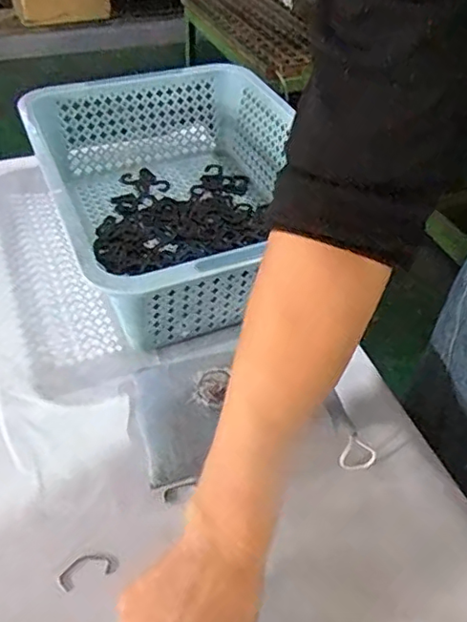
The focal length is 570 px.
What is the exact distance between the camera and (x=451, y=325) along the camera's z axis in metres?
0.522

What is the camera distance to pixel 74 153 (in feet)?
2.393

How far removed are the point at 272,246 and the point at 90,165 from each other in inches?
19.34

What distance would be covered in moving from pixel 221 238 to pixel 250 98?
0.208 meters

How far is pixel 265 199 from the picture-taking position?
716mm

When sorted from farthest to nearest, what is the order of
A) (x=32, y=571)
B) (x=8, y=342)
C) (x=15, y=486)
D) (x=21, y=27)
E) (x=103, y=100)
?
(x=21, y=27)
(x=103, y=100)
(x=8, y=342)
(x=15, y=486)
(x=32, y=571)

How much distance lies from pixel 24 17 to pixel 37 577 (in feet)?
8.805

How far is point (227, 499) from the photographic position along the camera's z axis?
31.6cm

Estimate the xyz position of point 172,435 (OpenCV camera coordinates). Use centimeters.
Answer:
(-4.7, 9.5, 44.4)

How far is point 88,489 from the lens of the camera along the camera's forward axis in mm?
446

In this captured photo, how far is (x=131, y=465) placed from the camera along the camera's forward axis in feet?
1.504

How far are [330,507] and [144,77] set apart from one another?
1.860 ft

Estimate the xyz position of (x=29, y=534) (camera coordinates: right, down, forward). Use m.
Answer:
(-0.146, 0.159, 0.421)

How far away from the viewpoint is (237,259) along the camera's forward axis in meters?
0.461

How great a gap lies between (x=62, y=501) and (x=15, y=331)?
19.0 centimetres

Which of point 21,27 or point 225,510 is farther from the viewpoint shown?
point 21,27

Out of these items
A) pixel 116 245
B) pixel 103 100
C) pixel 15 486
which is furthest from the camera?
pixel 103 100

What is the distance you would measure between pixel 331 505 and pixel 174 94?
0.559 meters

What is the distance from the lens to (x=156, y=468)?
43.3cm

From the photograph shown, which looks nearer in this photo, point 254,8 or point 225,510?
point 225,510

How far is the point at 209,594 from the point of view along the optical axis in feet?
1.002

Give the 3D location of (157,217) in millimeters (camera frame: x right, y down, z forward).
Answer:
(-94, -117, 695)
